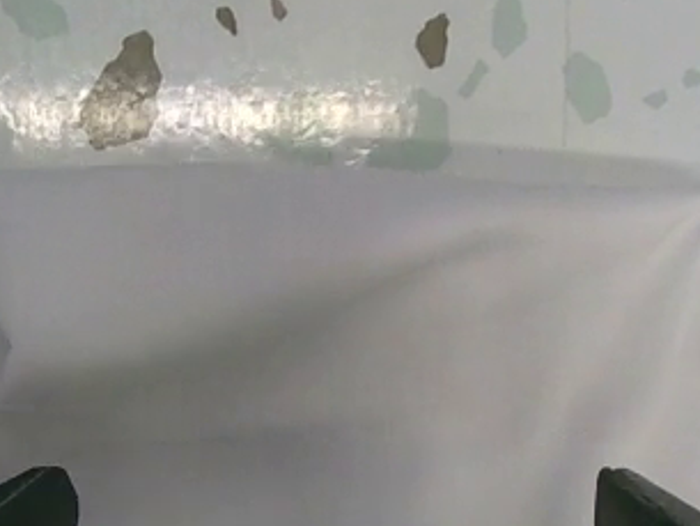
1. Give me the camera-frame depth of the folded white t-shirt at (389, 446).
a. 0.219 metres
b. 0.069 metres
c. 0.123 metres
a. 0.219 metres
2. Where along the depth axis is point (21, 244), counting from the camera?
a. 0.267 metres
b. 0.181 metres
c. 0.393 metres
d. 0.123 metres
b. 0.181 metres
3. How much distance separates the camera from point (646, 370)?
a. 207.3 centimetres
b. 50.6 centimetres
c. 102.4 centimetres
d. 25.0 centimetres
d. 25.0 centimetres
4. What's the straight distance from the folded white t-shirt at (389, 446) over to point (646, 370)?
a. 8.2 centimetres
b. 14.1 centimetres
a. 8.2 centimetres
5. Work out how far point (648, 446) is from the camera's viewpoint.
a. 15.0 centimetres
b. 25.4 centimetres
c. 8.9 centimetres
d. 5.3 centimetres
b. 25.4 centimetres
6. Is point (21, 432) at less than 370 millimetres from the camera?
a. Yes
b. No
a. Yes
